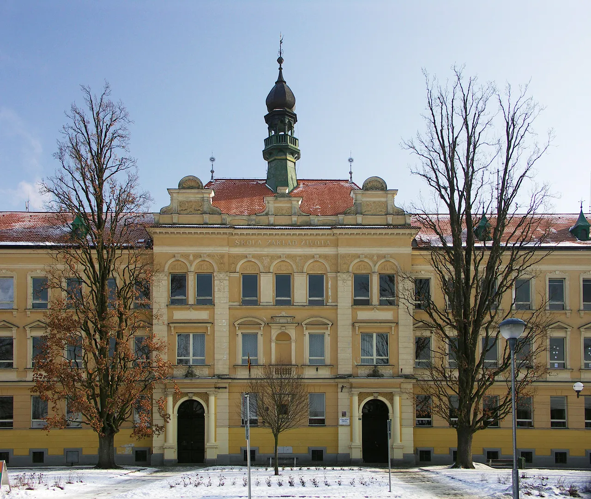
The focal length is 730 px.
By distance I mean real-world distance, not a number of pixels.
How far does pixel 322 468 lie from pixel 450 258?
10.4 m

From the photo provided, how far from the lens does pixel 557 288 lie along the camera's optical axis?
3862cm

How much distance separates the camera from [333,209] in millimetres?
39938

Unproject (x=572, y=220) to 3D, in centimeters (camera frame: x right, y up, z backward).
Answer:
(1580, 167, -4147)

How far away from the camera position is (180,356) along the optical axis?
36.4m

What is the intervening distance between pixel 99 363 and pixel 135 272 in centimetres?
655

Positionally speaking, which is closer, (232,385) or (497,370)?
(497,370)

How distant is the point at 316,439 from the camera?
36125 mm

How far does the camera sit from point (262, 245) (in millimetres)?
37250

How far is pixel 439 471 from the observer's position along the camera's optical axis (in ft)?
97.6

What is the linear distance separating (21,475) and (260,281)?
14908 mm

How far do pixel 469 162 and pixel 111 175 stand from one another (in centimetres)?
1579

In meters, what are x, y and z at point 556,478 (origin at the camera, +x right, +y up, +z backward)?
(9.32, -8.18, -25.98)

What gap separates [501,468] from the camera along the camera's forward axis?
1241 inches

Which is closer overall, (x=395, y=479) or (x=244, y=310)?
(x=395, y=479)

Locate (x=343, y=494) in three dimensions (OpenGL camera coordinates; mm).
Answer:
(1520, -7717, -22891)

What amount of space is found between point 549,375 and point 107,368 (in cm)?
2229

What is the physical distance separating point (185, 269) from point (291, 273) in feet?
17.7

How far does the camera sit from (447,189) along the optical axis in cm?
3156

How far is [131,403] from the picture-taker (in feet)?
104

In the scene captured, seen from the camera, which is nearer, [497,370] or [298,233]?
[497,370]
